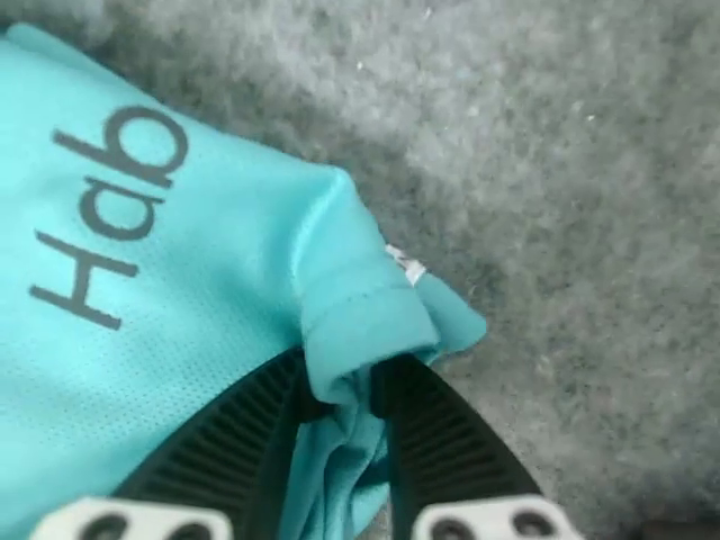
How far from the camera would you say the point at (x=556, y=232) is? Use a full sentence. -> Measured from the camera, the point at (x=556, y=232) is 0.113 m away.
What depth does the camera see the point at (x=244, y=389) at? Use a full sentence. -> The point at (x=244, y=389) appears at a camera distance of 0.103 m.
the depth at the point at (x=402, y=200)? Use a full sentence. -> The camera is separated from the point at (x=402, y=200) by 0.109 m.
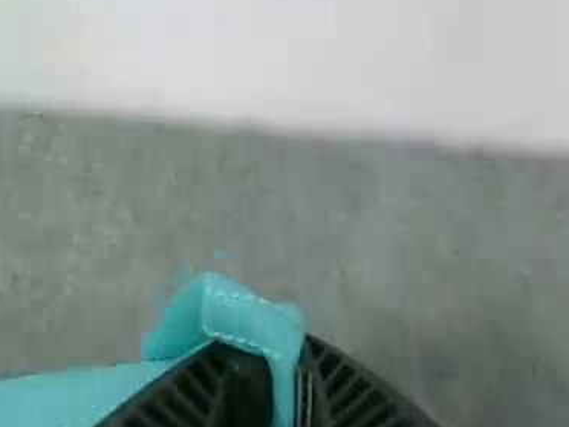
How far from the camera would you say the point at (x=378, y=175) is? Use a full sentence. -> Measured from the camera, the point at (x=378, y=175) is 0.403 m away.
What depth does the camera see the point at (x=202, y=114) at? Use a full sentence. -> The point at (x=202, y=114) appears at a camera distance of 0.428 m.
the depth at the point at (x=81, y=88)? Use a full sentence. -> The camera is separated from the point at (x=81, y=88) by 0.420 m.
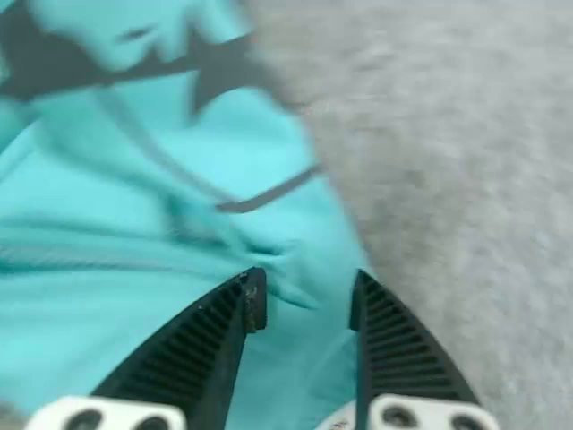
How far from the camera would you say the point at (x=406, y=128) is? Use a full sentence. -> Measured from the camera, the point at (x=406, y=128) is 0.177 m away.
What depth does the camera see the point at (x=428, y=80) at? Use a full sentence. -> The point at (x=428, y=80) appears at a camera distance of 0.178 m.
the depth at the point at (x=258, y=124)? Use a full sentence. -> The camera is separated from the point at (x=258, y=124) by 0.133 m.
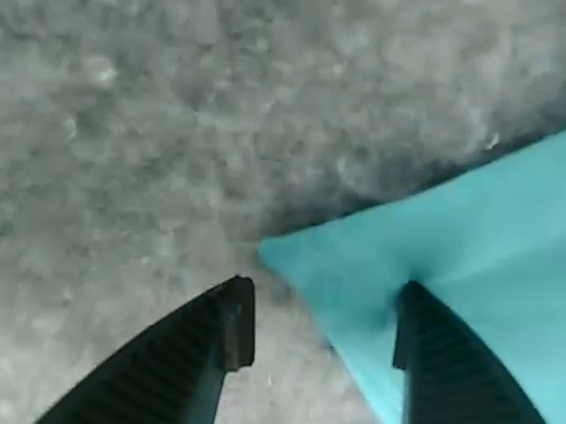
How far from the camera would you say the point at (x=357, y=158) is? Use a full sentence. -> Measured from the camera, the point at (x=357, y=158) is 0.125 m away.
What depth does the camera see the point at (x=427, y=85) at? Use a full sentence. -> The point at (x=427, y=85) appears at a camera distance of 0.116 m.
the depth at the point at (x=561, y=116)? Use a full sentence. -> The camera is separated from the point at (x=561, y=116) by 0.121 m.
